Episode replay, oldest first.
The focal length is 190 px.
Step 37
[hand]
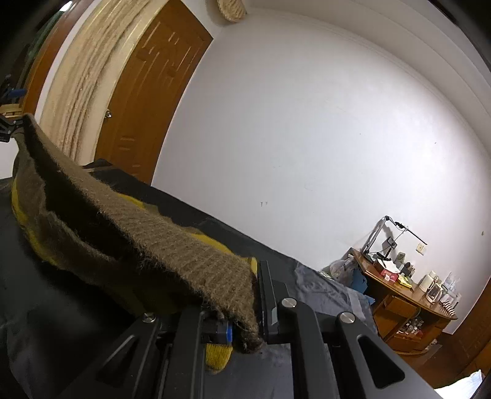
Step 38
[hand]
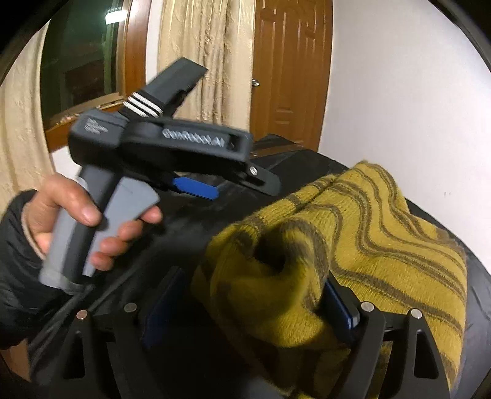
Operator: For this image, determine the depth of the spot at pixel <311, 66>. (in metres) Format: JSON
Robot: {"estimate_m": 1.06}
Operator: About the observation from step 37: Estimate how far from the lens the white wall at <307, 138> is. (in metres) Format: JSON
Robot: {"estimate_m": 1.48}
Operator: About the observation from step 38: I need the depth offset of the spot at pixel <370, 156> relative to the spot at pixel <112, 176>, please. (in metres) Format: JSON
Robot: {"estimate_m": 1.13}
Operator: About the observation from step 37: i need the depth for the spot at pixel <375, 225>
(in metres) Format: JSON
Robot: {"estimate_m": 1.49}
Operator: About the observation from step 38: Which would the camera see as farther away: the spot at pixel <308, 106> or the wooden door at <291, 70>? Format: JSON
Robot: {"estimate": "spot at pixel <308, 106>"}
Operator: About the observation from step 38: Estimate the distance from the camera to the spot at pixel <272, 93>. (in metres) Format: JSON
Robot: {"estimate_m": 1.06}
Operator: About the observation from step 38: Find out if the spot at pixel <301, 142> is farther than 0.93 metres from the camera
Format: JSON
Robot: {"estimate": true}
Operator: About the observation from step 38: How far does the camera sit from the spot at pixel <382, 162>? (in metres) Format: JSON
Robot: {"estimate_m": 1.16}
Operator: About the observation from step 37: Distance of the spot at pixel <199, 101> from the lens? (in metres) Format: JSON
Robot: {"estimate_m": 1.58}
